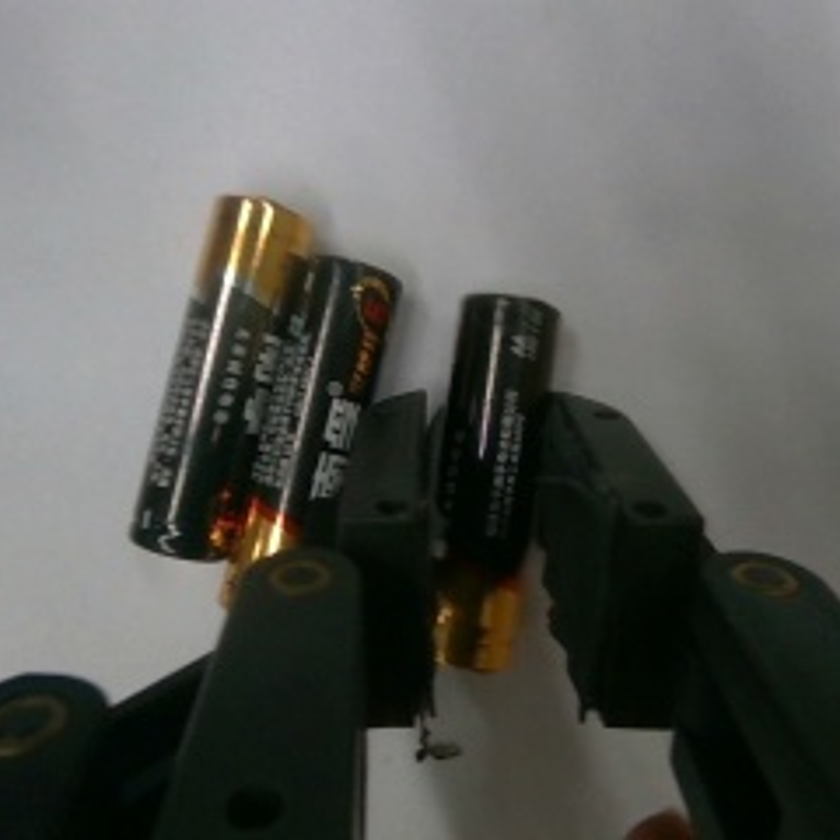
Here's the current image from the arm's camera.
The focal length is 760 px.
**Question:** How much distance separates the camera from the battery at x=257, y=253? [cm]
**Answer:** I'd estimate 10.1 cm.

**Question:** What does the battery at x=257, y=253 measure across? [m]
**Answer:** Maybe 0.014 m.

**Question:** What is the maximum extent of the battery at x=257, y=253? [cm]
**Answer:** It comes to about 4.8 cm.

